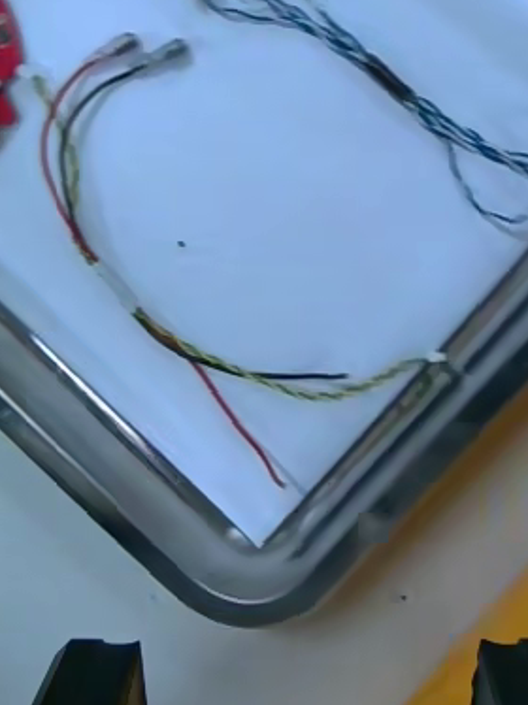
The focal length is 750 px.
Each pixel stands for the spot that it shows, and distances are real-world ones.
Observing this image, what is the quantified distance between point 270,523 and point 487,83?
6.95 inches

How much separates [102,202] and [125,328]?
0.049 metres

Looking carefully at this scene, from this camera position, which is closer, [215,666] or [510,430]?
[510,430]

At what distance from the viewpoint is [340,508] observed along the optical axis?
26.7 cm

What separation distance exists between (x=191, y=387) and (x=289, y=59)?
0.126 meters

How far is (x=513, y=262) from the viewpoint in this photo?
0.247 meters

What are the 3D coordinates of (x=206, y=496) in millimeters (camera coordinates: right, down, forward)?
(-22, 55, 292)

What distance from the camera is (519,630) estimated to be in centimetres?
20.4

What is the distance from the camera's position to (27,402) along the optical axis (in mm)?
281

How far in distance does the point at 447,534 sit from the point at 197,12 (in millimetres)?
211

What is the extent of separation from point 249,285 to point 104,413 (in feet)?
0.257

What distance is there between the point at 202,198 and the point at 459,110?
97mm

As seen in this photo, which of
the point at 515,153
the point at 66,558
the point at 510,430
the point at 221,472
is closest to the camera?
the point at 515,153

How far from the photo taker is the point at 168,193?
0.909 feet

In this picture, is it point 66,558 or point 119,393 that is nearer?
point 119,393

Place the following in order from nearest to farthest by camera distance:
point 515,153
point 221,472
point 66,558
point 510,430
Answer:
point 515,153, point 510,430, point 221,472, point 66,558

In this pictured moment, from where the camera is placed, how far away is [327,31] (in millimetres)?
252

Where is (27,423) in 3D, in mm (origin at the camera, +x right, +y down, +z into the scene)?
(-85, 25, 276)

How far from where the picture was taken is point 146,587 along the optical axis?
1.025ft

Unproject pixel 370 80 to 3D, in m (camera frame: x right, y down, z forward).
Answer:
(0.037, -0.095, 0.250)

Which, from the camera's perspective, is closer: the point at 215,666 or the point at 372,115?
the point at 372,115

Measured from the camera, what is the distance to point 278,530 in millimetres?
285

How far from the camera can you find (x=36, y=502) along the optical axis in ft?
1.049
